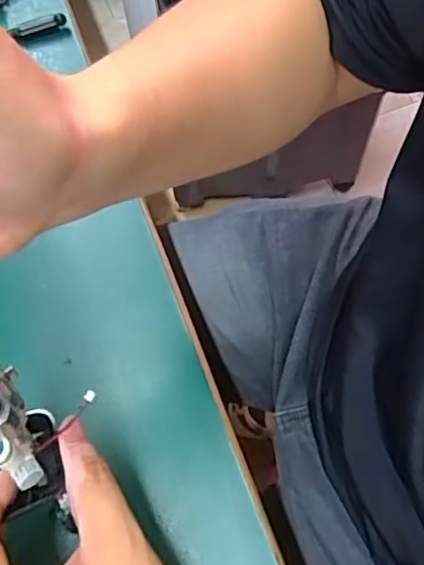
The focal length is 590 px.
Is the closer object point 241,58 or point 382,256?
point 241,58

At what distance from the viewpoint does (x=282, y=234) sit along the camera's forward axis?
568mm

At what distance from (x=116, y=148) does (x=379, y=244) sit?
0.25m

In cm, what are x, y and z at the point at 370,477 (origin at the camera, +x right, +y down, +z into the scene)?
(11.4, 13.4, 45.3)

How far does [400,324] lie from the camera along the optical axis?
1.279 ft

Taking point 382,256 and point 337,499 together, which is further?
point 337,499

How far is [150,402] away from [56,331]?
0.253 ft

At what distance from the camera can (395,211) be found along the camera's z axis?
14.52 inches

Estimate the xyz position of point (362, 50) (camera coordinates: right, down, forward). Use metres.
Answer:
(0.084, -0.130, 0.312)

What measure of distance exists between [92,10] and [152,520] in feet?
4.75

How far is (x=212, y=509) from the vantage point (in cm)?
36.9

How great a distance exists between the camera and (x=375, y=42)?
304mm

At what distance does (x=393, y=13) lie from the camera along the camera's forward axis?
0.926 feet

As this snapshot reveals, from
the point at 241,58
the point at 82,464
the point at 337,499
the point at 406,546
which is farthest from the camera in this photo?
the point at 337,499

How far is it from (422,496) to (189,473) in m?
0.16

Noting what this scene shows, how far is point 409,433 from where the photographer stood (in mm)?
414

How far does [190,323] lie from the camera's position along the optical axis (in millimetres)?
410

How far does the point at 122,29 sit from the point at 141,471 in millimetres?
1361

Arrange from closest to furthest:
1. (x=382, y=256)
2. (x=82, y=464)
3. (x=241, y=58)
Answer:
(x=241, y=58), (x=82, y=464), (x=382, y=256)

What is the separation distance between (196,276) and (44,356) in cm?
21.6

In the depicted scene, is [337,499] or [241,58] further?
[337,499]

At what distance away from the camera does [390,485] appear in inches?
17.54

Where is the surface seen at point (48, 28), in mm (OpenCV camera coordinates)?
(-149, -231, 512)
